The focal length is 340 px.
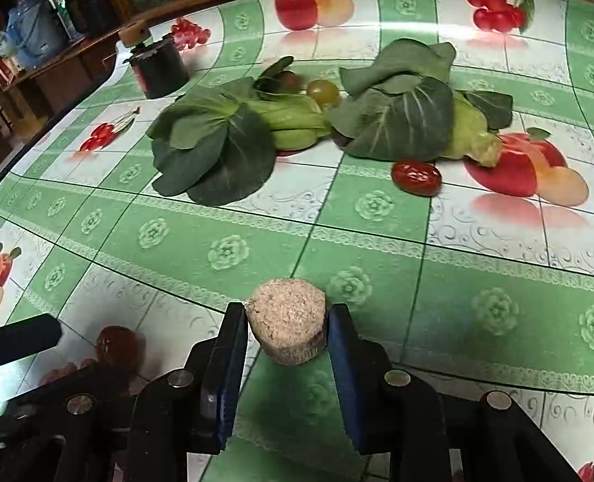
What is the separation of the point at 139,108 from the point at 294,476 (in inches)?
14.81

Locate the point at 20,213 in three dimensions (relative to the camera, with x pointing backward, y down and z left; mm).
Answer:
(-264, -26, 285)

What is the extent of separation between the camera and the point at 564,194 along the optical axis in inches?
6.19

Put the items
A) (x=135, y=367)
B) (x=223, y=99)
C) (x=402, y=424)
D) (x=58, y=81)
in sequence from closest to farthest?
(x=402, y=424) < (x=135, y=367) < (x=223, y=99) < (x=58, y=81)

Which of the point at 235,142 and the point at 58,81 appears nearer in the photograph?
the point at 235,142

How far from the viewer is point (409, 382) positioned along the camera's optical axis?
0.08 metres

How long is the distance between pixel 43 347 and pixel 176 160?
5.98 inches

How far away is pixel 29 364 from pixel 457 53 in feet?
1.40

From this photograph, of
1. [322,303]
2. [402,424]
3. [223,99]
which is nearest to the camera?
[402,424]

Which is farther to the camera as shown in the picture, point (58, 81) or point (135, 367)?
point (58, 81)

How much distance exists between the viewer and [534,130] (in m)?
0.19

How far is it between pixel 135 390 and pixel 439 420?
0.14m

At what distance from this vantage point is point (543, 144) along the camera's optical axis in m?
0.18

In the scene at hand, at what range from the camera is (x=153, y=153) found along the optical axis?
0.837 ft

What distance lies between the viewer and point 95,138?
316 mm

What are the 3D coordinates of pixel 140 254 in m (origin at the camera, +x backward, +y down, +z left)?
(-0.192, 0.009, 0.095)

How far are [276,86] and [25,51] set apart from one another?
5.304 feet

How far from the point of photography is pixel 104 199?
0.24 metres

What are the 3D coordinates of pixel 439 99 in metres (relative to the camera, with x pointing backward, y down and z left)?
(-0.160, -0.075, -0.078)

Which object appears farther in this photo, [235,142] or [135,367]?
[235,142]

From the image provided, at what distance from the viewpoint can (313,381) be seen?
130 mm

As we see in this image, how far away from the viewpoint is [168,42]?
30.5 cm

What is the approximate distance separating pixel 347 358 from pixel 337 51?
0.31m
